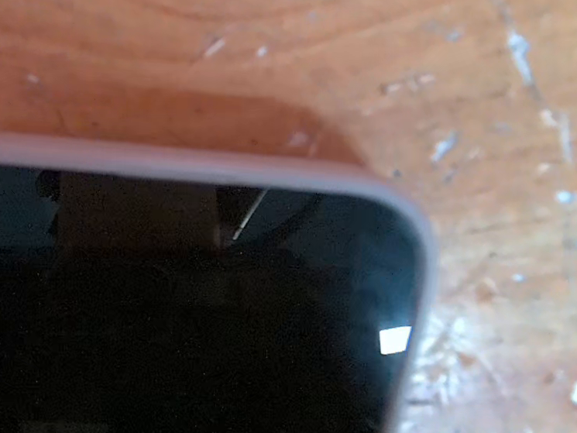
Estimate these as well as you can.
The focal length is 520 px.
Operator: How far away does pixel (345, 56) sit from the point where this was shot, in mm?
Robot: Approximately 81 millimetres.
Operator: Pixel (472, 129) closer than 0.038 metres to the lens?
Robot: No
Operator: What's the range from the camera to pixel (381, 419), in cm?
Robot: I'd estimate 8.5 centimetres.
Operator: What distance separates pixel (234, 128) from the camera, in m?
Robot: About 0.079 metres from the camera.
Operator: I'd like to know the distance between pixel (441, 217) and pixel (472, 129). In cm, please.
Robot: The distance is about 1.3 centimetres.
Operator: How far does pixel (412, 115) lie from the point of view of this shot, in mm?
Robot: 86 millimetres.
